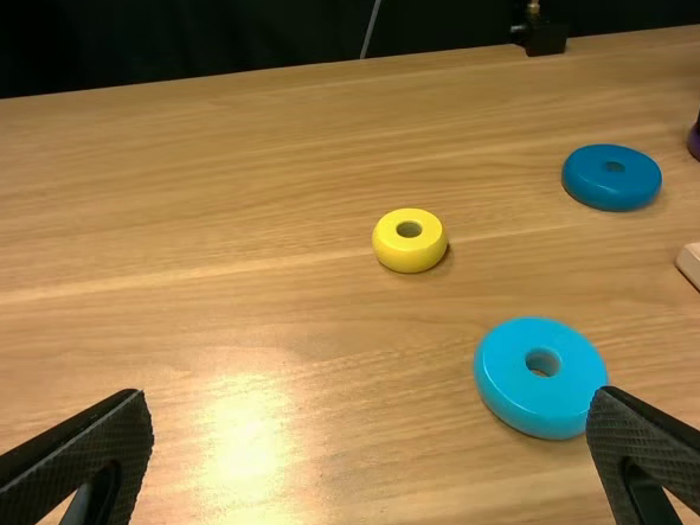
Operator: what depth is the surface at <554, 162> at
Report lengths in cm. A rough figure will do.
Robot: 37
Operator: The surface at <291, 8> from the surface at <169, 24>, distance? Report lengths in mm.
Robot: 158
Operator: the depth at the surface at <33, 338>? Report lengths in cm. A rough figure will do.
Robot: 28
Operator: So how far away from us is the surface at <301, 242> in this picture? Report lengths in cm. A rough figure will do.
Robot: 33
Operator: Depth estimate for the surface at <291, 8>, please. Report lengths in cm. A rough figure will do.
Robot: 59
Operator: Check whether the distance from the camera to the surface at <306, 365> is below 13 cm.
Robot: no
